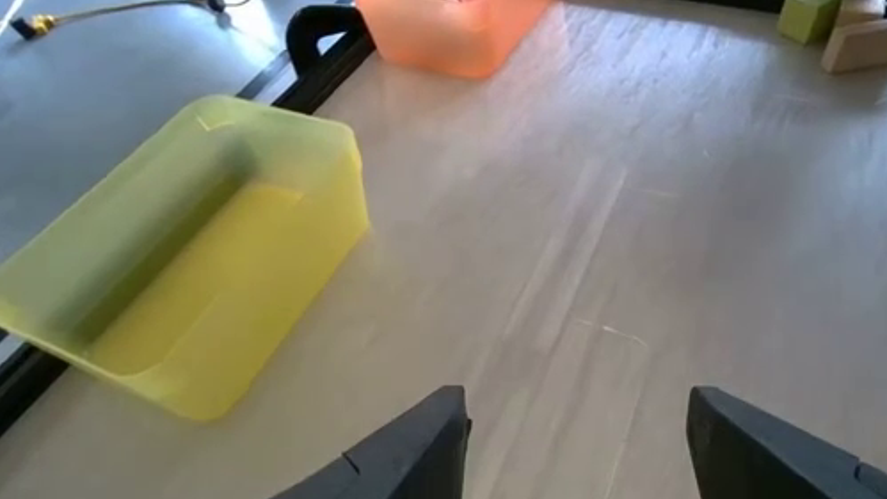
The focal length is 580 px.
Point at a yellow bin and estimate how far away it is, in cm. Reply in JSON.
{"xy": [159, 288], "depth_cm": 36.3}
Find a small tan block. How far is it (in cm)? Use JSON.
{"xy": [870, 45], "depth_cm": 42.6}
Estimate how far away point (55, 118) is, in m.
2.000
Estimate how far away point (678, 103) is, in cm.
43.3
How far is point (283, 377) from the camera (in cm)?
32.2
